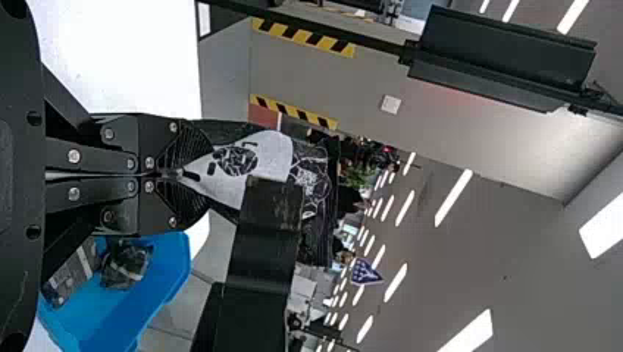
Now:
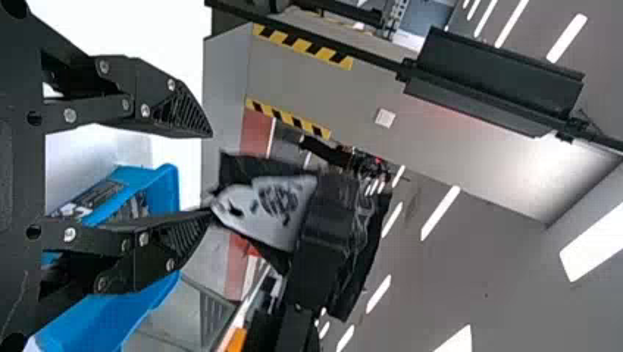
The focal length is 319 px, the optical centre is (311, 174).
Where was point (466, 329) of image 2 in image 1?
[486, 313]
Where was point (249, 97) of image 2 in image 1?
[252, 93]
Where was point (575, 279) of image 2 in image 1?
[597, 255]
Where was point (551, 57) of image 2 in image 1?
[561, 29]
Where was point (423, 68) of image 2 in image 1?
[427, 49]
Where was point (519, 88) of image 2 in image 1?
[527, 62]
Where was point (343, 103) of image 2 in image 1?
[347, 92]
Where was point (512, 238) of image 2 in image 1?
[528, 218]
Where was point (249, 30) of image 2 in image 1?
[248, 25]
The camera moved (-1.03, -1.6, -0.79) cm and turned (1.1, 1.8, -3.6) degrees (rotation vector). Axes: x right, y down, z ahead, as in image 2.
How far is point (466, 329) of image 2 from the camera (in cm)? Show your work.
Match in image 1: (486, 313)
Lens distortion: small
Corrected for the turn = (486, 313) rotated by (-1.1, -1.8, 3.6) degrees = (466, 328)
Shift in y = 328 − 329 = -1 px, too small to triangulate
Depth ≈ 285.2 cm
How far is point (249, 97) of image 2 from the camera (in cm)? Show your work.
Match in image 1: (252, 93)
Lens distortion: small
Corrected for the turn = (252, 93) rotated by (-1.1, -1.8, 3.6) degrees = (247, 95)
Shift in x = 247 − 249 = -2 px, too small to triangulate
Depth ≈ 272.2 cm
